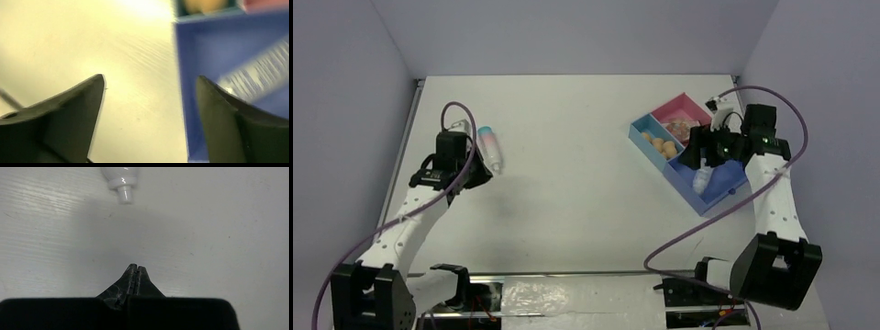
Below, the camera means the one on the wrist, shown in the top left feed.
Left or right of the claw is the printed tube @ <278, 68>?

right

